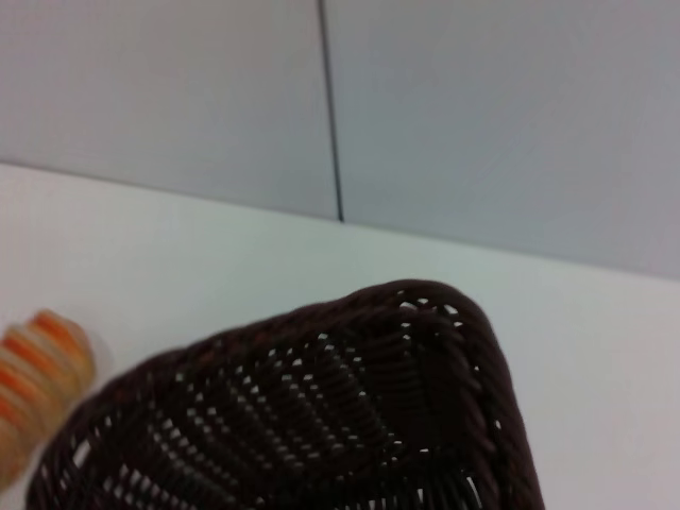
Looking at this photo, what's the depth of the spot at <228, 210>?
497 millimetres
Looking at this photo, what's the depth of the spot at <2, 49>?
456 millimetres
Looking at this photo, what's the depth of the spot at <607, 230>?
433 millimetres
Looking at this photo, what's the depth of the spot at <430, 259>?
463 millimetres
Looking at this photo, what's the depth of the spot at <459, 228>?
469 millimetres
Looking at this photo, what's the depth of the spot at <550, 23>?
339 millimetres
Distance between the spot at <567, 266> and the spot at <430, 259> please
97 millimetres
I want to know how far the spot at <567, 266> is from the camera.
462 millimetres
